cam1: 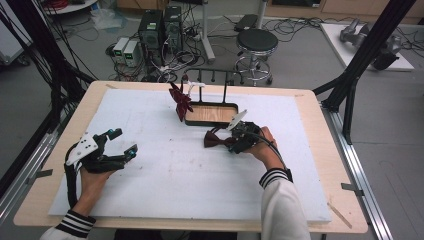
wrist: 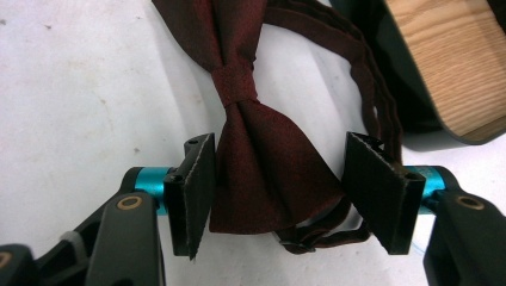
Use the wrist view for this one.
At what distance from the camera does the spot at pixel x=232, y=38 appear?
around 8.7 centimeters

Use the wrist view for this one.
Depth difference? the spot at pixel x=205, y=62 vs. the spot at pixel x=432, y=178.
around 2.5 centimeters

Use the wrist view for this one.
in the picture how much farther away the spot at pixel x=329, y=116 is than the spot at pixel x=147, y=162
around 2.2 centimeters

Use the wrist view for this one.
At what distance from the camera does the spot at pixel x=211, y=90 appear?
around 12.3 centimeters

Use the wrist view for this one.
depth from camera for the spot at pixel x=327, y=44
around 13.7 centimeters

